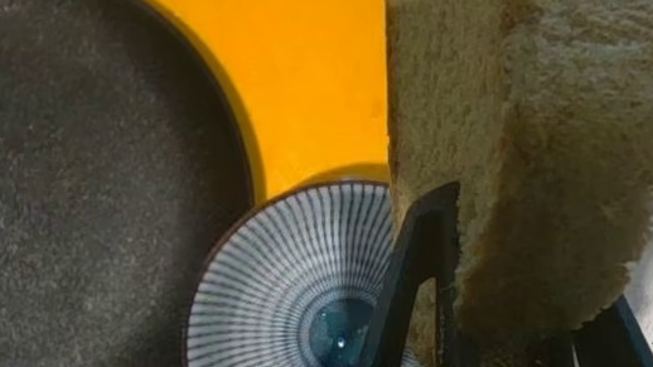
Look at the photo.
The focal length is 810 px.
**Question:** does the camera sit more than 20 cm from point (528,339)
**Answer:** No.

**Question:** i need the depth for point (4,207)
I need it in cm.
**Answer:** 31.0 cm.

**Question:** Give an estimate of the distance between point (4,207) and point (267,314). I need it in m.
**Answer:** 0.112 m.

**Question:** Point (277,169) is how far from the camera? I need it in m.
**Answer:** 0.309 m.

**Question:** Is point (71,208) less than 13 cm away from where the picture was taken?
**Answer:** No.

